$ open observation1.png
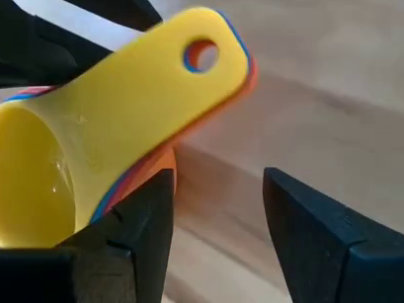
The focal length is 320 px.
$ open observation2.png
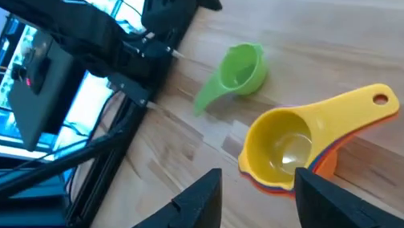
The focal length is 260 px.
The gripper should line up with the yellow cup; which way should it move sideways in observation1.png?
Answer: Left
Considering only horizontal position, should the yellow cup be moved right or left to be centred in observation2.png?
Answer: Left
